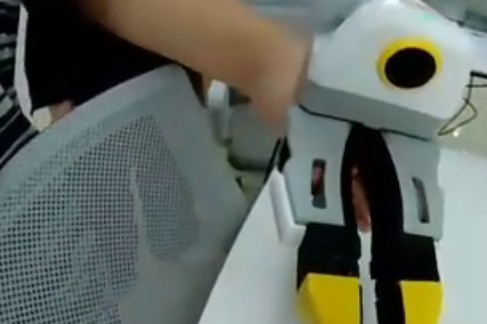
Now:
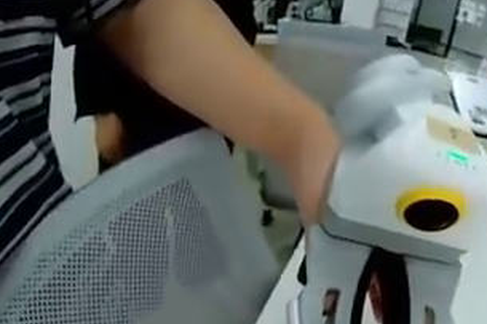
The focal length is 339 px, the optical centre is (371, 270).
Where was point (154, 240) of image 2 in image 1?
[121, 180]
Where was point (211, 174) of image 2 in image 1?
[176, 114]
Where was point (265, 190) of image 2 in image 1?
[233, 155]
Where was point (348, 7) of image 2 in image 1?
out of view
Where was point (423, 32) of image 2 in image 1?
out of view
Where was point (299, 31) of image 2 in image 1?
out of view
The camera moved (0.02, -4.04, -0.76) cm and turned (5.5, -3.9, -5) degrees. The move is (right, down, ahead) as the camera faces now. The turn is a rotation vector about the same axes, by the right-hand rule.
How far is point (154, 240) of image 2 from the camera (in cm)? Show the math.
Match in image 1: (121, 180)
Lens distortion: too large to triangulate
Estimated depth ≈ 22.5 cm
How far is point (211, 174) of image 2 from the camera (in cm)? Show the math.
Match in image 1: (176, 114)
Lens distortion: too large to triangulate
Estimated depth ≈ 26.4 cm
